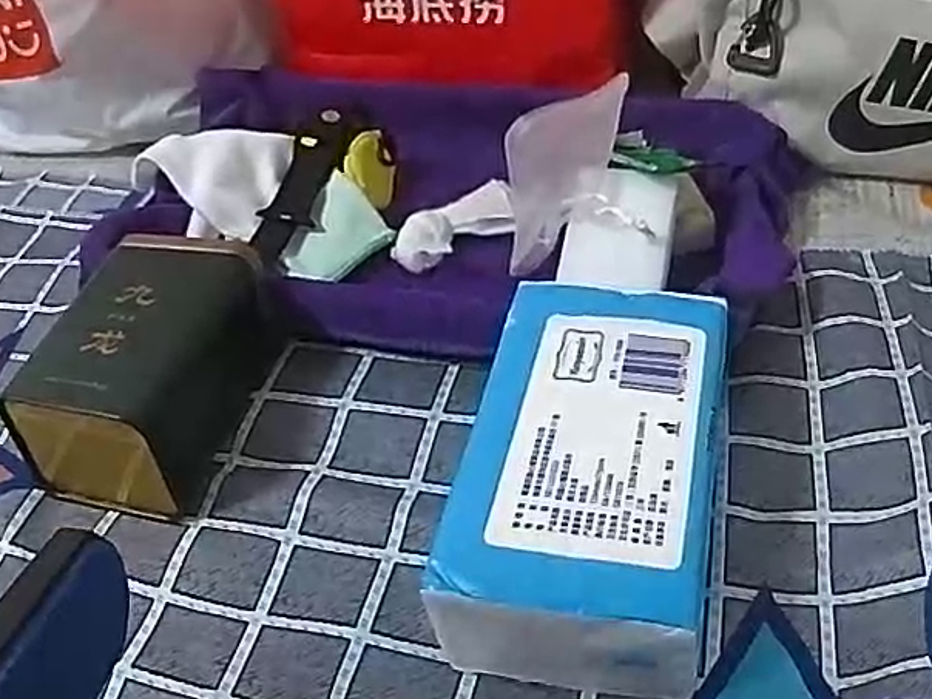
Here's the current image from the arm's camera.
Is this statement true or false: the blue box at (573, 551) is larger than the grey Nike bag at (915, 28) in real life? False.
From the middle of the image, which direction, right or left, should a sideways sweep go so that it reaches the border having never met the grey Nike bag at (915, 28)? Left.
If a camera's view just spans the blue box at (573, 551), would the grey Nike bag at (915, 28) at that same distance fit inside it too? No.
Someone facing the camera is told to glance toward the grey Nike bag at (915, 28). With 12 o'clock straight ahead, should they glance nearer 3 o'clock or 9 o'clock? 9 o'clock.
